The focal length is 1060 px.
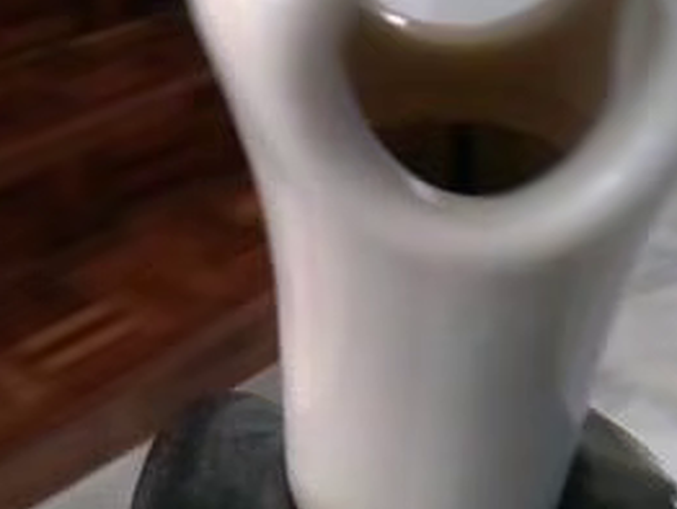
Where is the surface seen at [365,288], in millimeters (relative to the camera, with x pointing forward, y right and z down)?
(62, 2, 2)

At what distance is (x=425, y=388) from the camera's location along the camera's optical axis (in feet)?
0.210

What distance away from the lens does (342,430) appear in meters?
0.069

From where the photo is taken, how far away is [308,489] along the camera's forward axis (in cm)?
7.5

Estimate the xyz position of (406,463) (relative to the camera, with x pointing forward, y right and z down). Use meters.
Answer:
(0.068, 0.005, 0.014)

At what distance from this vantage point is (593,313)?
0.209 feet

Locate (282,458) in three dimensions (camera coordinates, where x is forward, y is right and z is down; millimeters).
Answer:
(81, -4, 16)

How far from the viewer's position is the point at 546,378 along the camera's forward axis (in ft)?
0.214

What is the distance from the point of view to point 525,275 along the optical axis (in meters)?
0.060

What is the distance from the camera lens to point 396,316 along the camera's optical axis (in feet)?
0.203

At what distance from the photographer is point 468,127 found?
0.066 m

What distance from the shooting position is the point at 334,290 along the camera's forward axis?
0.063 meters
